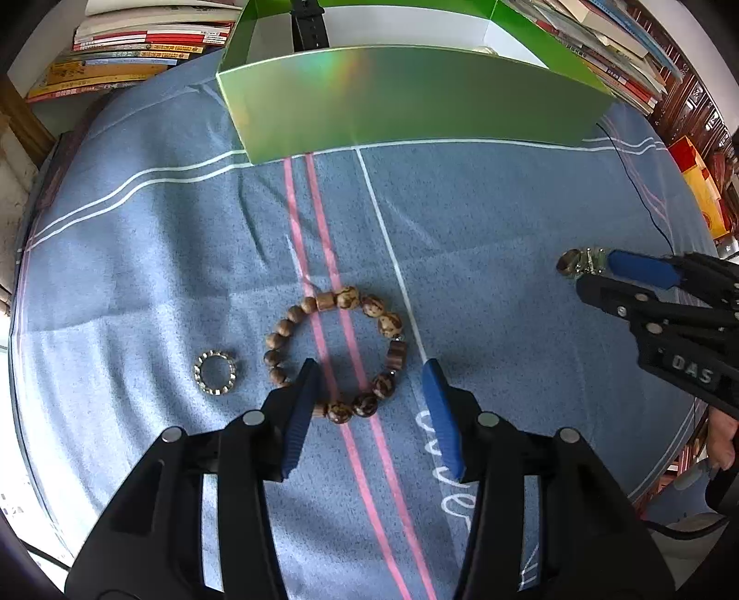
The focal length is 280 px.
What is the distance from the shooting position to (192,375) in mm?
121

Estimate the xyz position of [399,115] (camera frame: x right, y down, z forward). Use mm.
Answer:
(18, -105, 143)

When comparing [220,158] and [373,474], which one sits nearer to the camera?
[373,474]

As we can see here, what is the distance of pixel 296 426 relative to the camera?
0.081 meters

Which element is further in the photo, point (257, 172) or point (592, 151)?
point (592, 151)

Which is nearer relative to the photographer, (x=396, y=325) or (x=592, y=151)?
(x=396, y=325)

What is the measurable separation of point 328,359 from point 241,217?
93 millimetres

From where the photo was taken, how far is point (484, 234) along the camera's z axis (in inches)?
5.97

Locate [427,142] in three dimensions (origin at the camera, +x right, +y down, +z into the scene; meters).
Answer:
(0.039, -0.101, 0.169)

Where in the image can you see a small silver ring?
[215,372]

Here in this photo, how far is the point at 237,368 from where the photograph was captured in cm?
12.5

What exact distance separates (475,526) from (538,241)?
16.1 centimetres

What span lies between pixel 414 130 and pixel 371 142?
0.029 meters

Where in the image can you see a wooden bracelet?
(336, 354)

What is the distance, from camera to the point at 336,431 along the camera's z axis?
0.120 meters

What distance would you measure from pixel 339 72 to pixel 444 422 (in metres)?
0.154

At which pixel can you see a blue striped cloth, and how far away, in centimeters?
(485, 222), 15.4 centimeters

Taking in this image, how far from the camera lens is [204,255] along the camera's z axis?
139mm

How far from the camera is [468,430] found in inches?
2.87

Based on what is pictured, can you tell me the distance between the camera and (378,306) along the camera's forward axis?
134 mm
